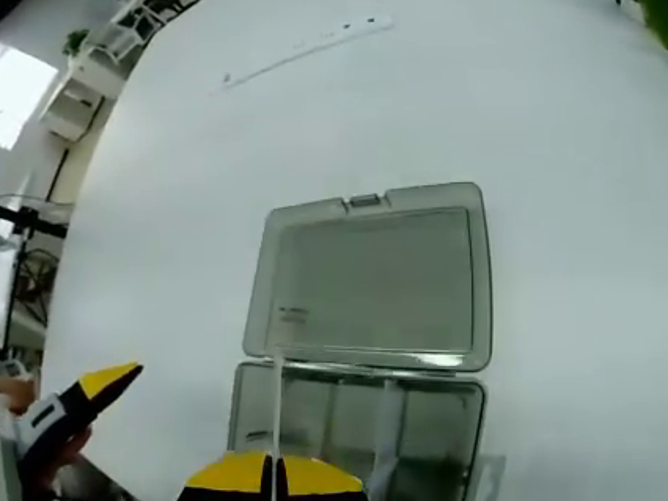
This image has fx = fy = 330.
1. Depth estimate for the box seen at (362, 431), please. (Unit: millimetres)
~201 mm
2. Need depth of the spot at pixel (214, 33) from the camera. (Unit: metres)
~0.554 m
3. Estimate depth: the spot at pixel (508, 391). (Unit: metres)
~0.174 m
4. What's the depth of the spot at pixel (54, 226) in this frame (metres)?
~0.689 m
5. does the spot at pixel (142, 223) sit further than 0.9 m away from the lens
no
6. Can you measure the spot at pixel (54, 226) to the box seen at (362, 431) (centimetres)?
~95.4 cm
